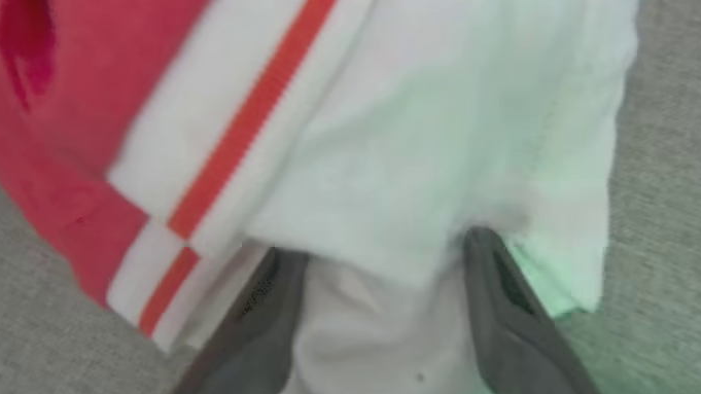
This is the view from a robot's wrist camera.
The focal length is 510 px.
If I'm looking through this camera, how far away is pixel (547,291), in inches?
Maybe 3.8 in.
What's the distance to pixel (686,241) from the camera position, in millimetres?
It's roughly 103 mm from the lens.
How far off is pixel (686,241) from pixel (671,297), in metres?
~0.012 m
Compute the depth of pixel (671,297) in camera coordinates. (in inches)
The camera is 4.0 in from pixel (671,297).
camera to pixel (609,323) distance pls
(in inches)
It's about 4.0 in away.
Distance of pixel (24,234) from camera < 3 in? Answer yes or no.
No.
